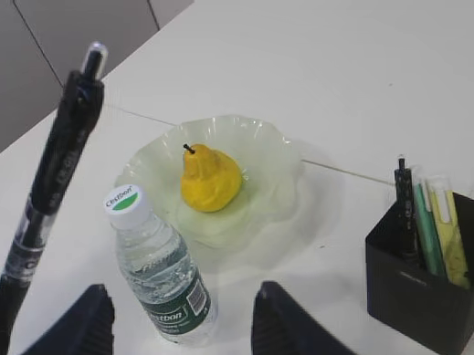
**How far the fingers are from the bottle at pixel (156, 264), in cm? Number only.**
22.7

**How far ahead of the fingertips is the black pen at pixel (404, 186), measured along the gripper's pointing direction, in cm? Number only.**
20.4

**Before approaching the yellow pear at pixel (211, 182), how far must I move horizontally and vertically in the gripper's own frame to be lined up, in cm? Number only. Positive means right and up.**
[+4.2, -11.3]

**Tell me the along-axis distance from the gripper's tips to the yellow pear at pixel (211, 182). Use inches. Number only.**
14.3

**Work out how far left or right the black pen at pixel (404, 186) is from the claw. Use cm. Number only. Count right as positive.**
+17.0

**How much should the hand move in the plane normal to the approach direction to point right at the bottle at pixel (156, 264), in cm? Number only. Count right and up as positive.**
[-1.4, -11.4]

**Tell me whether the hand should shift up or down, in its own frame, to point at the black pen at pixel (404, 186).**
down

